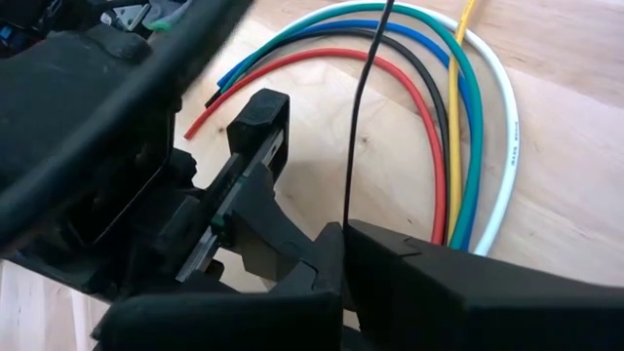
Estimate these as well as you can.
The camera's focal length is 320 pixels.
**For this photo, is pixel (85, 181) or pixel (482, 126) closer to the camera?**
pixel (85, 181)

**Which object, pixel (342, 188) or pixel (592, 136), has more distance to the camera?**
pixel (342, 188)

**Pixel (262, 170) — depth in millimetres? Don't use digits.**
one hundred thirty-four millimetres

